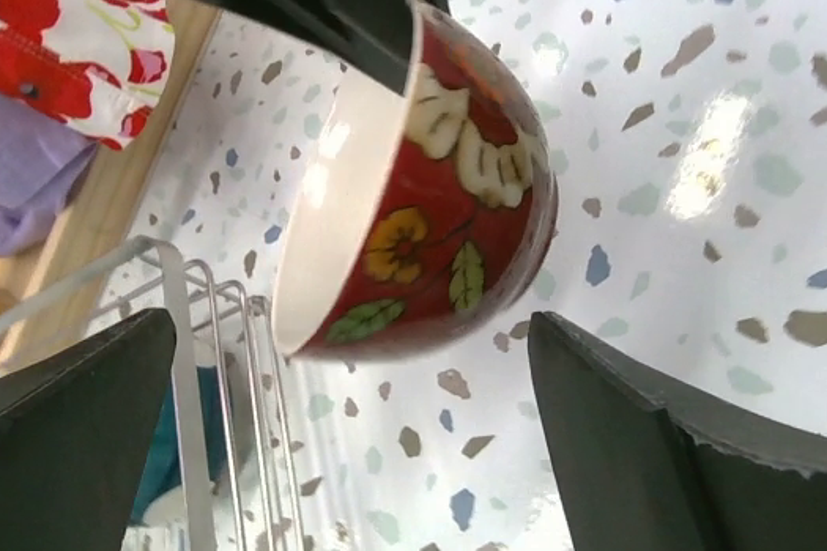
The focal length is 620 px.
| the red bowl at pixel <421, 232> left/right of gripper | Right. |
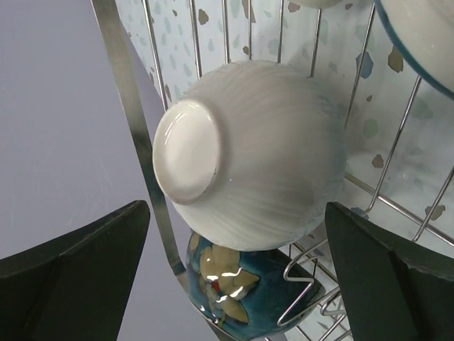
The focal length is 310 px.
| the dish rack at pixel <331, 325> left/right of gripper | Right. |
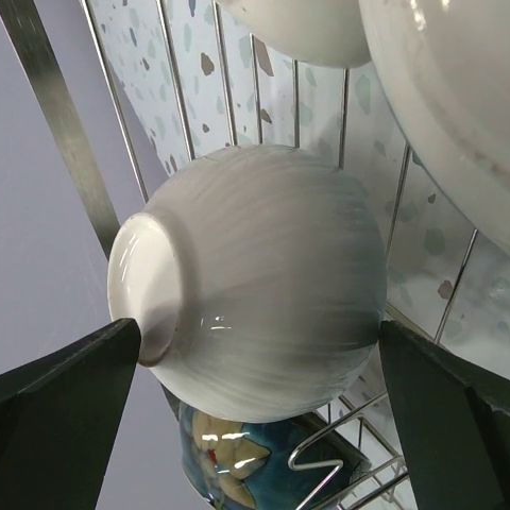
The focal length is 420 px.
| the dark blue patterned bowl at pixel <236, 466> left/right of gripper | Left. |
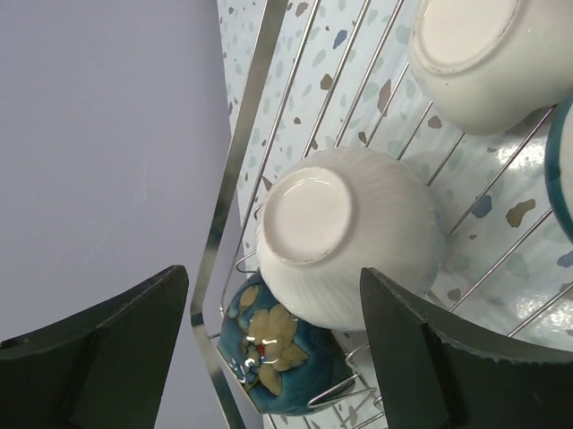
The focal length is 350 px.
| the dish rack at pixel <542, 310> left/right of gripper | Right. |
